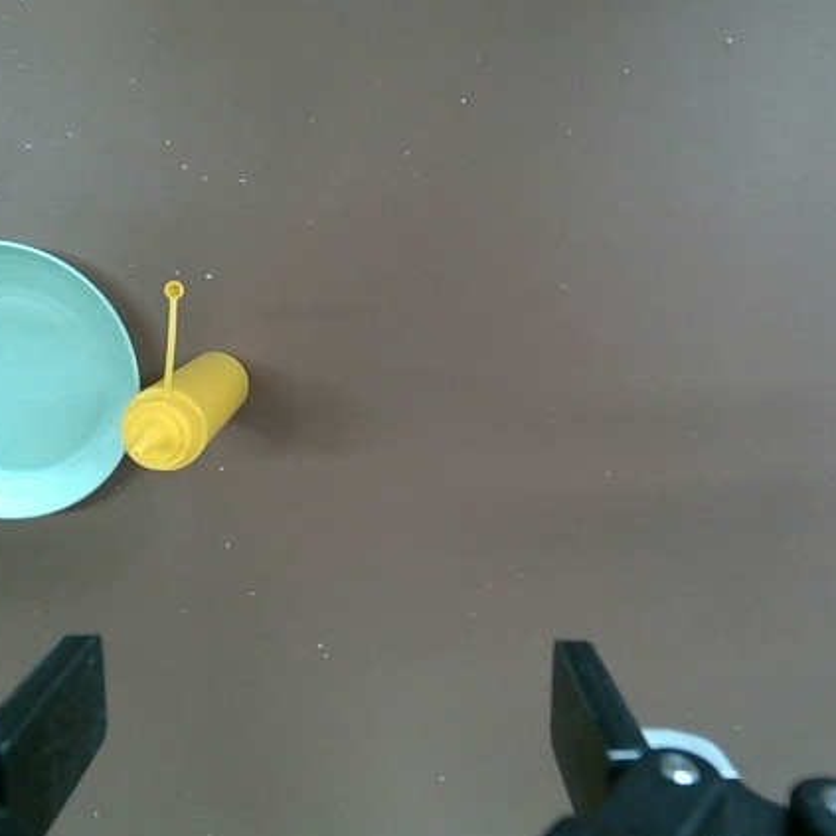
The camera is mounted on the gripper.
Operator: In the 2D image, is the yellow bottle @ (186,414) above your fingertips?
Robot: yes
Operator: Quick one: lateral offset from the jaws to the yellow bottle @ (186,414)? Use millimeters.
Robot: 95mm left
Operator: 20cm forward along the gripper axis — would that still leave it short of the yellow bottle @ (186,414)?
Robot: yes
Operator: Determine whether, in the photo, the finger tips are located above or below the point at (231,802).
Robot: above
